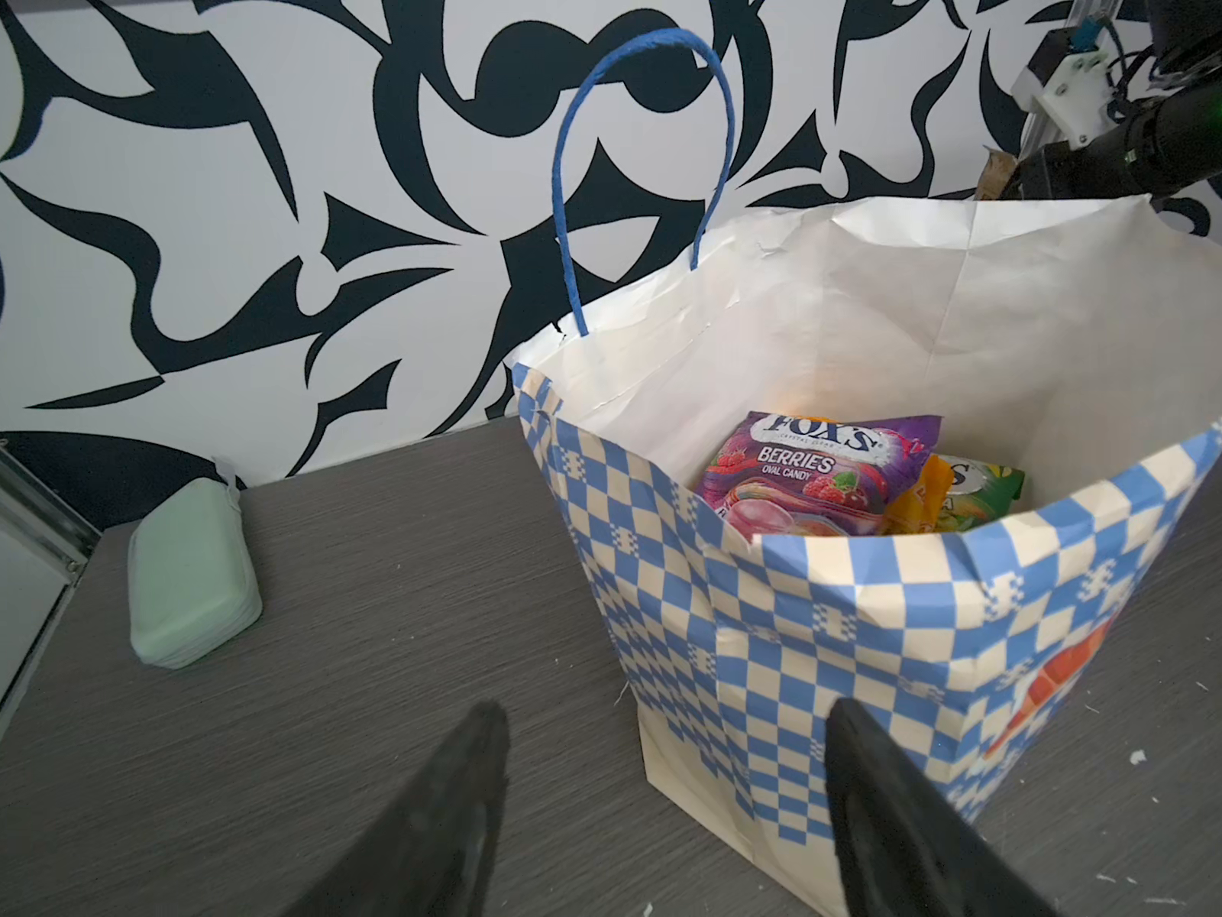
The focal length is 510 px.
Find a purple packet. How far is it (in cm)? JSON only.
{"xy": [803, 475], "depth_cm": 29.7}
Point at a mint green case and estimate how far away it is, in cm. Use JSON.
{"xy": [192, 575], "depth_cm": 41.0}
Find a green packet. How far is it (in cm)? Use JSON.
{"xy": [986, 488], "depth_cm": 34.2}
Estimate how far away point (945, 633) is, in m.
0.12
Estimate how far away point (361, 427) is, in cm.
57.6
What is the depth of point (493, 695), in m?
0.37
